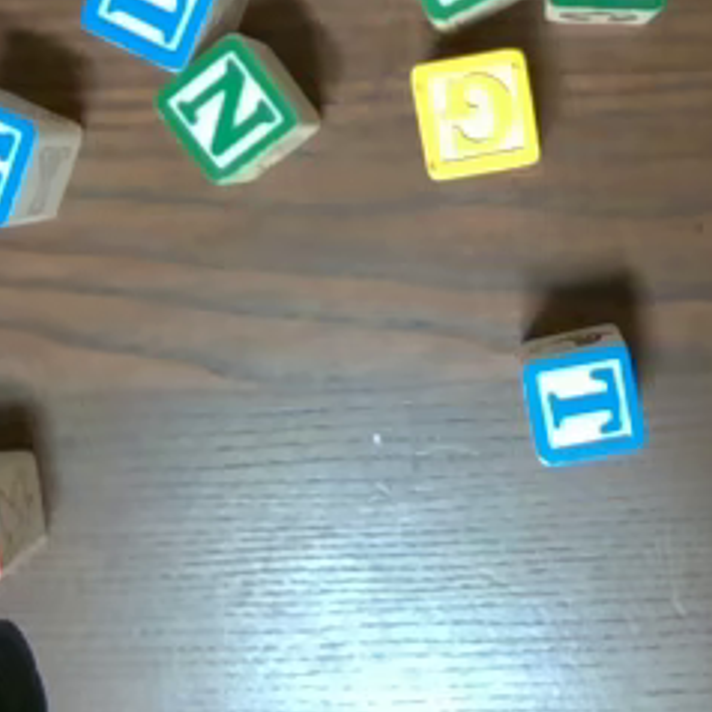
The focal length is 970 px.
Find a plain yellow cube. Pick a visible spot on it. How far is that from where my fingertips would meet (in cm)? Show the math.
Where the fingertips would meet: at (499, 675), depth ≈ 9.5 cm
Plain yellow cube: at (468, 88), depth ≈ 25.4 cm
Ahead = object depth - fingertip depth = 25.4 - 9.5 = 15.9 cm
Right of the fingertips ≈ -0.9 cm
Down from the fingertips ≈ -9.5 cm
Straight-line distance = sqrt(ahead^2 + right^2 + down^2) = sqrt(15.9^2 + (-0.9)^2 + (-9.5)^2) = 18.5 cm
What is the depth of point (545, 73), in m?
0.283
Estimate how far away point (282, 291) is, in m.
0.296
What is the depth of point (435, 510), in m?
0.307
